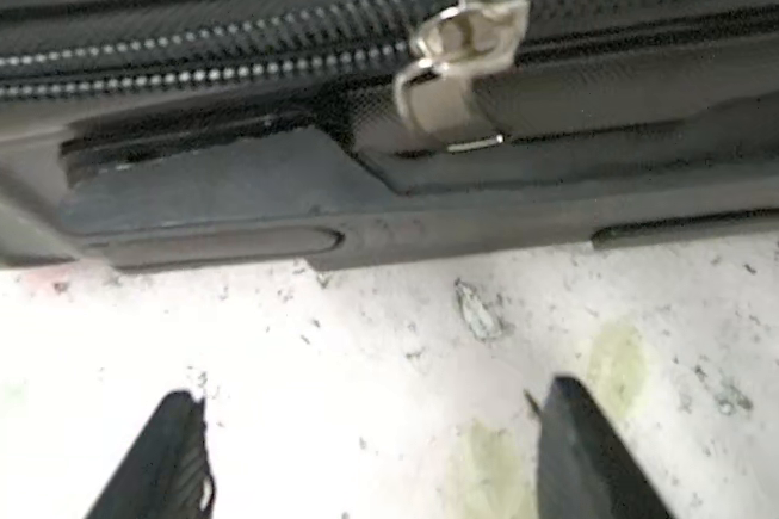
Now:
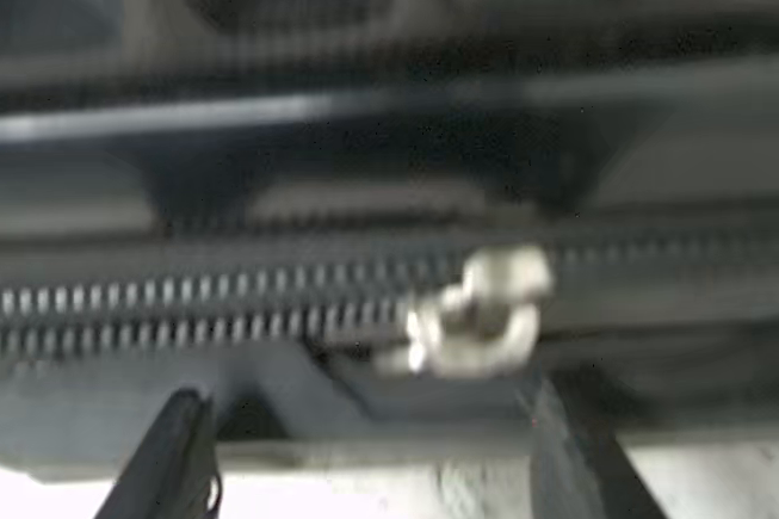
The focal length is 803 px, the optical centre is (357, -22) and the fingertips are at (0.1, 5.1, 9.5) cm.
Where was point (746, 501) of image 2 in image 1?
[725, 298]
